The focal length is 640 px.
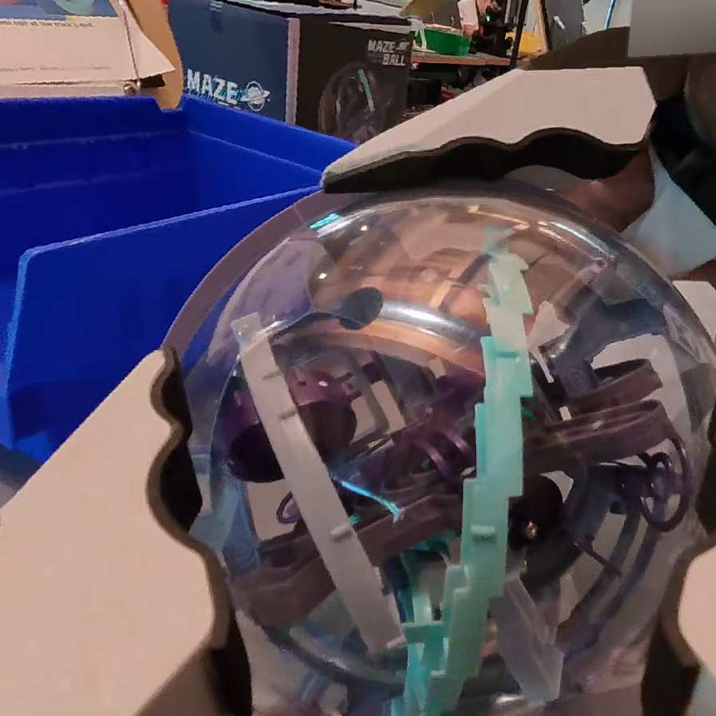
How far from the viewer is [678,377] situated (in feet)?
0.43

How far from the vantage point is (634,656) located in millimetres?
130

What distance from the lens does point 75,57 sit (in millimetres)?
485

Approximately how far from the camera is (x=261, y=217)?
326 mm

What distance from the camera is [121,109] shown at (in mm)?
490

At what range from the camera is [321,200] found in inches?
6.56

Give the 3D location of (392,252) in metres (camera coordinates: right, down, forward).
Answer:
(0.010, -0.023, 0.144)

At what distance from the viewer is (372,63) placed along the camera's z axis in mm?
663

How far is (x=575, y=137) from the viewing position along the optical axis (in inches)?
6.98

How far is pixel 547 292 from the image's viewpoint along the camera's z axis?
0.447 ft
